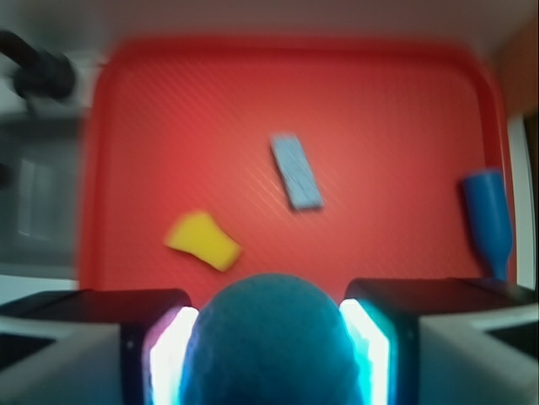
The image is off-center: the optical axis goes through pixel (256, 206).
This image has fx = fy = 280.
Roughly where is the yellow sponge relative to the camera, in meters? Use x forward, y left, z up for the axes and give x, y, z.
[0.230, 0.050, -0.024]

